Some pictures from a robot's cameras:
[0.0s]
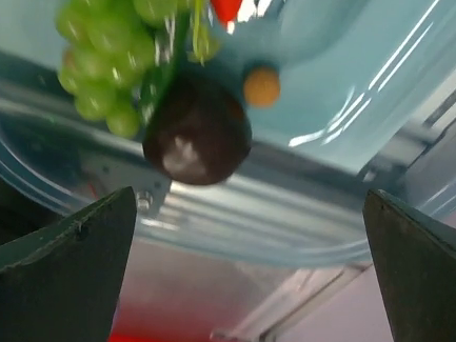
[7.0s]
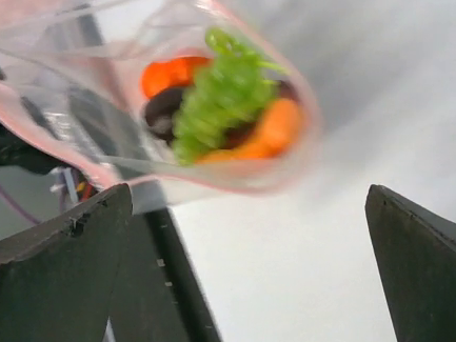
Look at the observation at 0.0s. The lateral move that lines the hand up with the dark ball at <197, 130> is 2.9 centimetres left.
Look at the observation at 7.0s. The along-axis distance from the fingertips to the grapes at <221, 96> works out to 14.2 centimetres.
